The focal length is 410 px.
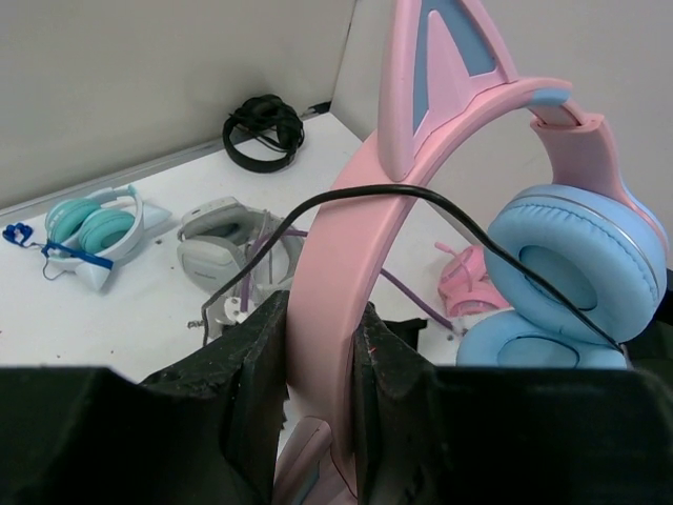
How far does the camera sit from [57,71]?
579 mm

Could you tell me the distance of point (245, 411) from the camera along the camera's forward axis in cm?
7.7

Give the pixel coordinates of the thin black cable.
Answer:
(468,222)

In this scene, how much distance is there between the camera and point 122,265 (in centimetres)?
66.5

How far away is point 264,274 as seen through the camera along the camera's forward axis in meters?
0.718

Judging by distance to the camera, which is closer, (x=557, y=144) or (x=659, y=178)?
(x=557, y=144)

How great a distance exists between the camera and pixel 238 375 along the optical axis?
3.03 inches

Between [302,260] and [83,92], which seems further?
[83,92]

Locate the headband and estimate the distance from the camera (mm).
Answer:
(347, 242), 108 mm

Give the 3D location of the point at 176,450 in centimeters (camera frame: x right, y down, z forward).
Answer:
(-2.1, 2.5, 5.3)

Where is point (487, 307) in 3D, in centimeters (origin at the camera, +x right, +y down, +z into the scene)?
(24.9, 8.5, 68.0)

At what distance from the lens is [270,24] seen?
2.478 ft

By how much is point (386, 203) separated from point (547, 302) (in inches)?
5.83

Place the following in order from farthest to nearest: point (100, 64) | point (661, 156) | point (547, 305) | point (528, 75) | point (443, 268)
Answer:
1. point (443, 268)
2. point (528, 75)
3. point (100, 64)
4. point (661, 156)
5. point (547, 305)

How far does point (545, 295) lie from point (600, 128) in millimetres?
85

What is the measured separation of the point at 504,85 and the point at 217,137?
0.847 m

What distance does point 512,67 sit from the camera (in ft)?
0.389

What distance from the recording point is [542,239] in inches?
7.32

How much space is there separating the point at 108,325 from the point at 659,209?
2.729 feet
